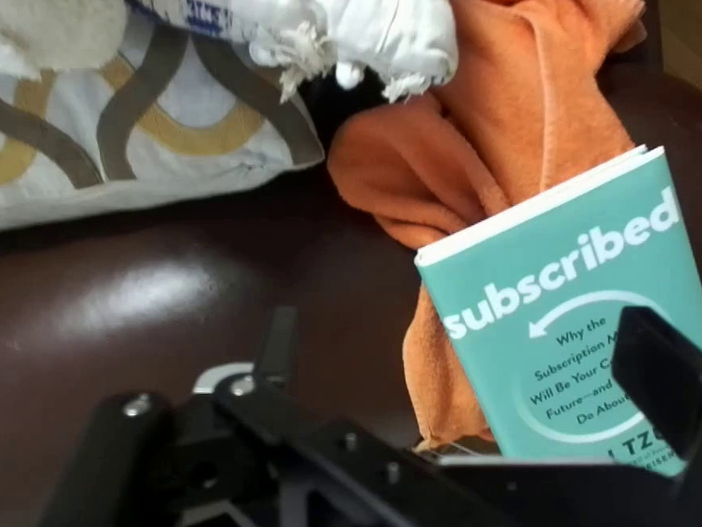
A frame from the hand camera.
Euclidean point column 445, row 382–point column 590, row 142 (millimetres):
195
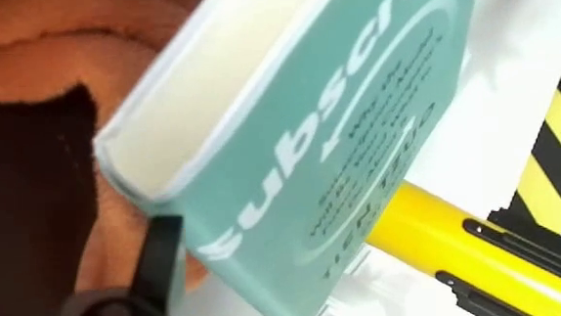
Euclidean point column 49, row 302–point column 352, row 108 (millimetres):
111
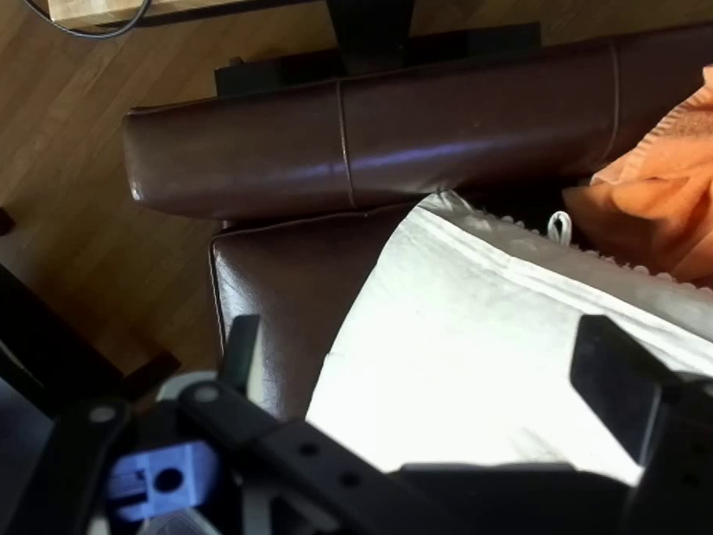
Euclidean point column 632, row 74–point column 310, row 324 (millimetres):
485
